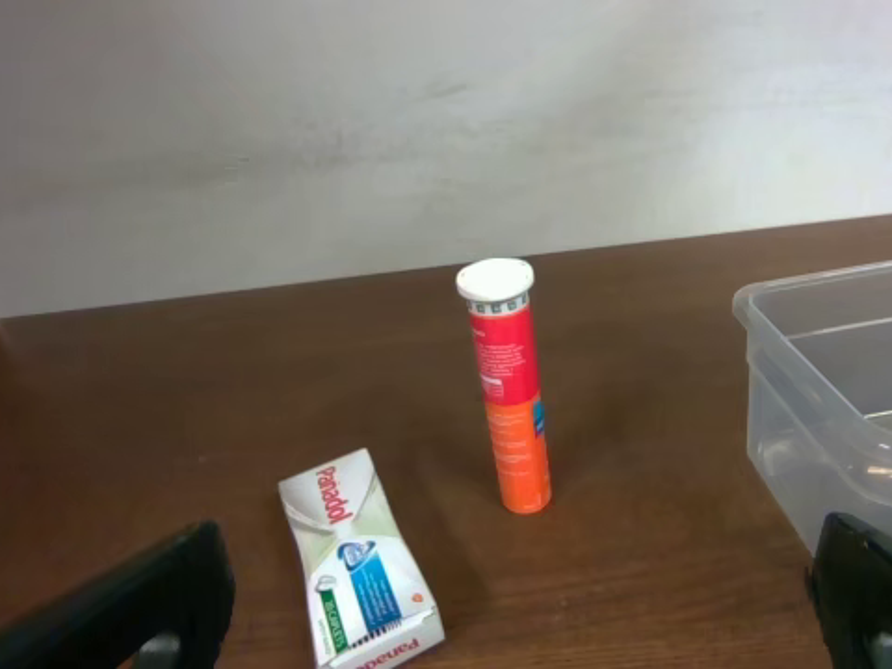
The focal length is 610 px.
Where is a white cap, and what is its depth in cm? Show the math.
Position in the image: (495, 279)
Endpoints: (456, 280), (532, 280)
Span in pixels = 532 − 456 = 76 px
Physical span ≈ 3.4 cm
Depth = focal length × physical span ÷ span in pixels = 610 × 3.4 ÷ 76 = 27.3 cm
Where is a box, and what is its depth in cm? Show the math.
Position in the image: (370, 603)
Endpoints: (305, 586), (405, 546)
Span in pixels = √((405 − 305)² + (586 − 546)²) = 108 px
Physical span ≈ 4.5 cm
Depth = focal length × physical span ÷ span in pixels = 610 × 4.5 ÷ 108 = 25.4 cm
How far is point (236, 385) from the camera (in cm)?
47.5
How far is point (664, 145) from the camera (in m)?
0.59
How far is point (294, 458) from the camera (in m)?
0.39
